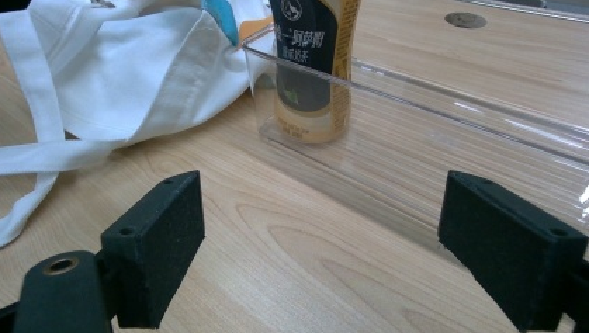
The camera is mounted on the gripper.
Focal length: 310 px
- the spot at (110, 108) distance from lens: 0.274 m
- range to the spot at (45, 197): 0.218 m
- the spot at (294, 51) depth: 0.193 m
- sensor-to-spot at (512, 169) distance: 0.143 m
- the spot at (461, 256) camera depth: 0.088 m
